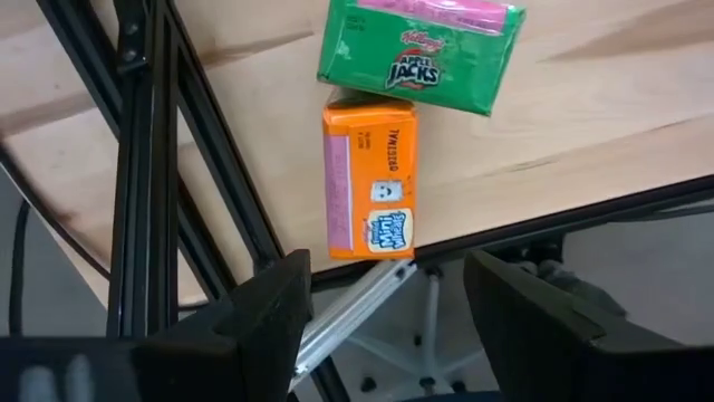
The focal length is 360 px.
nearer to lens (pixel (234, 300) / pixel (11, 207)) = pixel (234, 300)
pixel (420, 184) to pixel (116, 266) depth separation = 0.141 m
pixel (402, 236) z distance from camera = 0.169 m
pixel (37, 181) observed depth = 0.293 m
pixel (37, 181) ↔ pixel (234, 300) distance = 0.329 m
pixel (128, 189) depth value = 0.169 m
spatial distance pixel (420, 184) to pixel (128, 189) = 0.206 m
